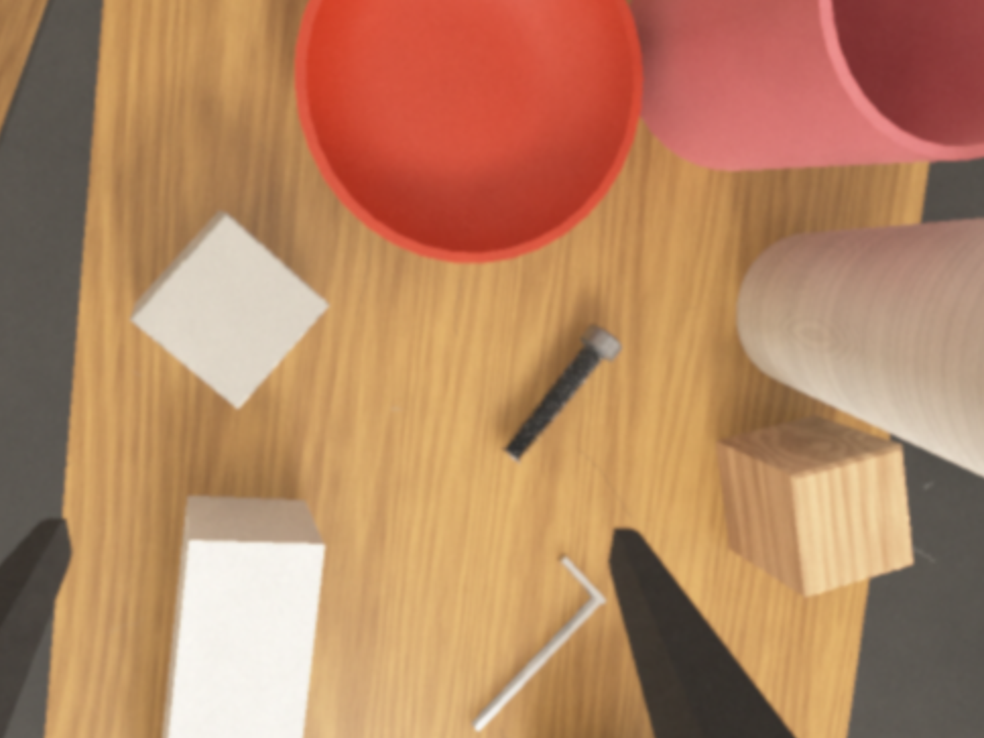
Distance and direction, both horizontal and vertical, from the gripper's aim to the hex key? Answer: Just 61 mm to the right and 154 mm down.
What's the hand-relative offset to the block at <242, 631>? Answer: 30 mm to the left, 105 mm down and 79 mm forward, gripper frame.
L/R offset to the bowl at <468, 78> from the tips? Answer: I'd say 31 mm to the right.
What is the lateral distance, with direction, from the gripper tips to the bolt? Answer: Roughly 62 mm to the right.
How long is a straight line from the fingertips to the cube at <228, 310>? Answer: Estimated at 116 mm.
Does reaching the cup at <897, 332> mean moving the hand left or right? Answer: right
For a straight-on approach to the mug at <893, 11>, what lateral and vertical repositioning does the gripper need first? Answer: Shift it 159 mm to the right and 36 mm up.
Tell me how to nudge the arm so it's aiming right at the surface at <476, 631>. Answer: 37 mm to the right and 147 mm down, roughly.
